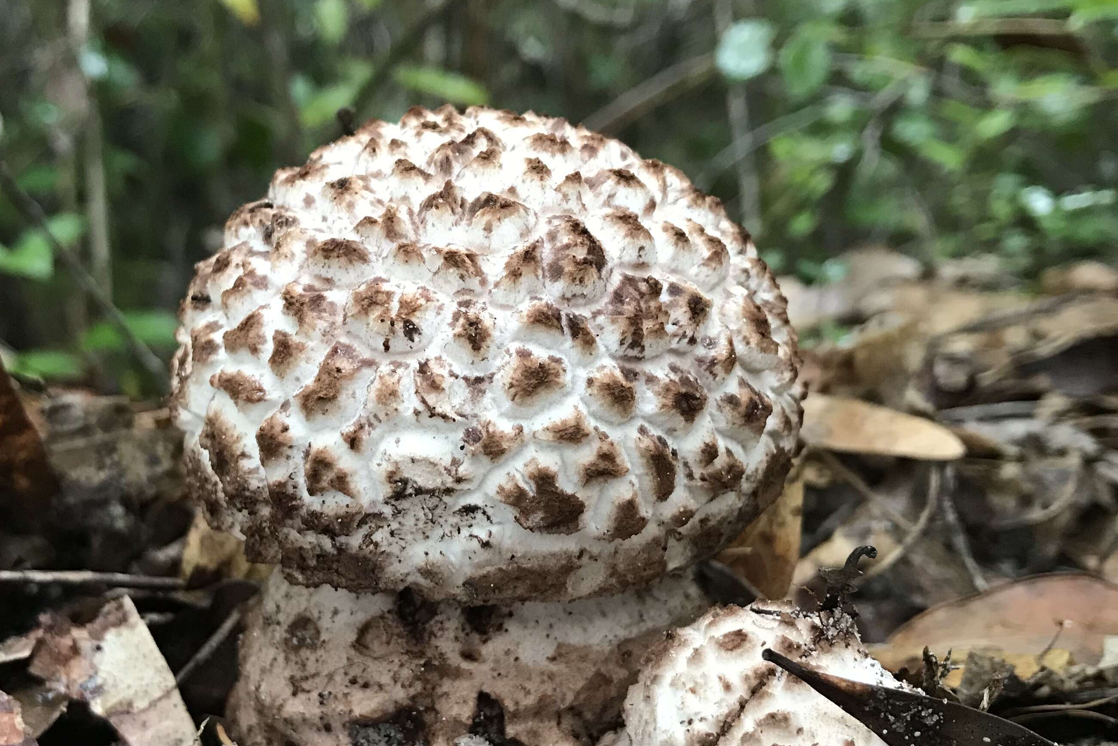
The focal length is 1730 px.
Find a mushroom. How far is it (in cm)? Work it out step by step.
Pixel: (476, 410)
Edges: (235, 709), (674, 170)
Span in the image = √((674 - 235)² + (709 - 170)²) = 695 px
Physical span ≈ 11.7 cm
Distance from the camera = focal length × physical span / span in the image = 1730 × 11.7 / 695 = 29.1 cm
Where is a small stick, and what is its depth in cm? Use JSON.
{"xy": [47, 579], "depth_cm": 35.0}
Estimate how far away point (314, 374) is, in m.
0.288
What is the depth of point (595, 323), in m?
0.287
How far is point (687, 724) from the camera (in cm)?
27.7
